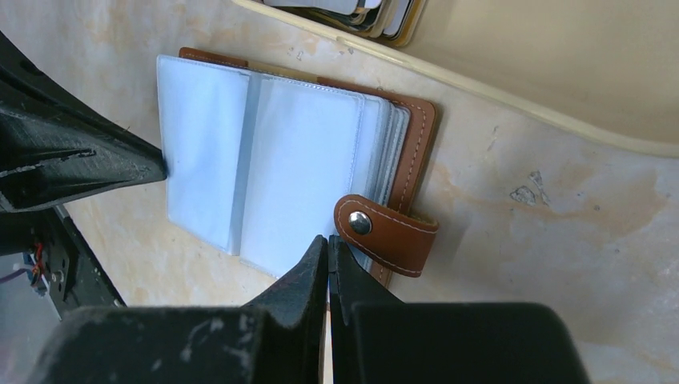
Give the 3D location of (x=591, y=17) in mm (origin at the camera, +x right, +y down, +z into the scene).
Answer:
(73, -52, 100)

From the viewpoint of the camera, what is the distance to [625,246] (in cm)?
10.2

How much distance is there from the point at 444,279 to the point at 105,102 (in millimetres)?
299

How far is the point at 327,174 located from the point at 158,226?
0.172 metres

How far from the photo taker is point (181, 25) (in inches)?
8.38

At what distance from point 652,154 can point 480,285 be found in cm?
6.5

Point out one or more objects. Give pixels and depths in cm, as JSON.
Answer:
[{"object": "card holder", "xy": [265, 160], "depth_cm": 16.4}]

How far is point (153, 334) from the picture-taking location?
32mm

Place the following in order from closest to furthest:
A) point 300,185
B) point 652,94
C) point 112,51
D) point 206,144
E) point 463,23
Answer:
point 652,94
point 463,23
point 300,185
point 206,144
point 112,51

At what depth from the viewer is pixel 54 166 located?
7.28 inches

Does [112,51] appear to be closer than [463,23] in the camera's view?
No

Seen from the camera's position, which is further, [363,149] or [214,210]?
[214,210]

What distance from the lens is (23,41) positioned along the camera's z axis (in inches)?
14.90

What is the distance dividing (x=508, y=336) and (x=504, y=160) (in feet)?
0.323

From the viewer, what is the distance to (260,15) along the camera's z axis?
174mm

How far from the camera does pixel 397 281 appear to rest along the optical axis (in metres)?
0.147

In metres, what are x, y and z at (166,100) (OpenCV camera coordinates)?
(-0.096, -0.052, 0.191)

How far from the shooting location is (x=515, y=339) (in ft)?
0.104
